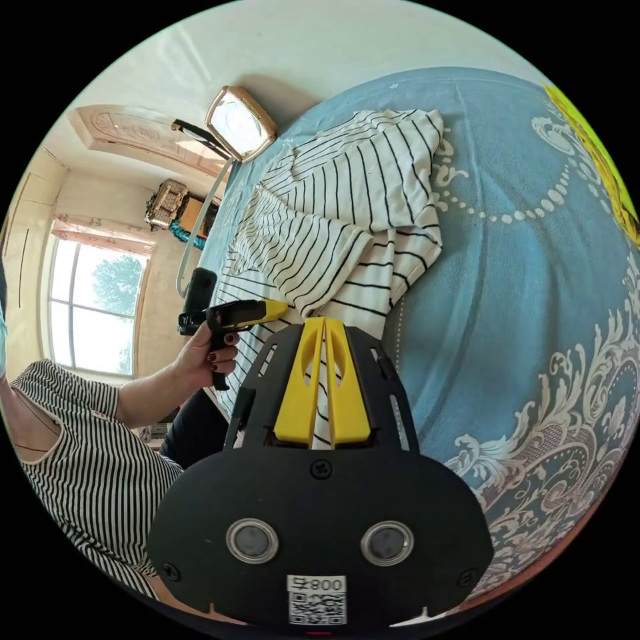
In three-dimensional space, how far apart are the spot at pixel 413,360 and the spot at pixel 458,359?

around 55 mm

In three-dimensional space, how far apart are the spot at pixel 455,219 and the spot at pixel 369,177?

around 189 mm

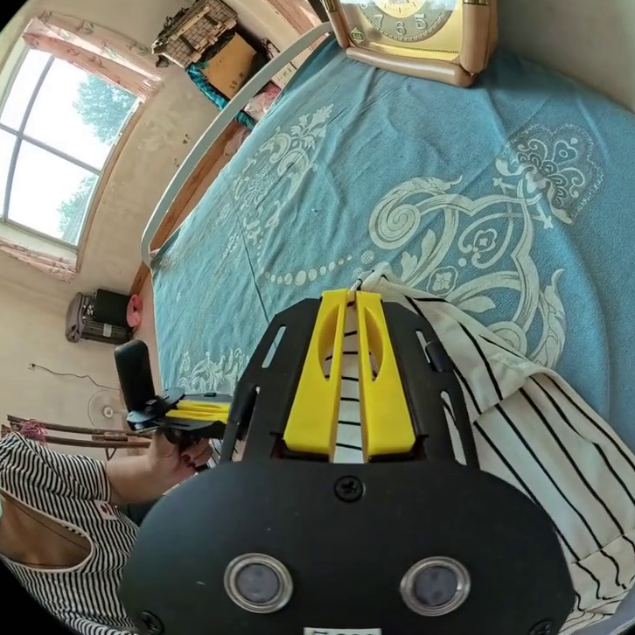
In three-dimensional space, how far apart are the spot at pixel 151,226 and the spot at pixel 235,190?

around 454 mm

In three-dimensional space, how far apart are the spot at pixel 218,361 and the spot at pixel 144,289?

around 4792 mm

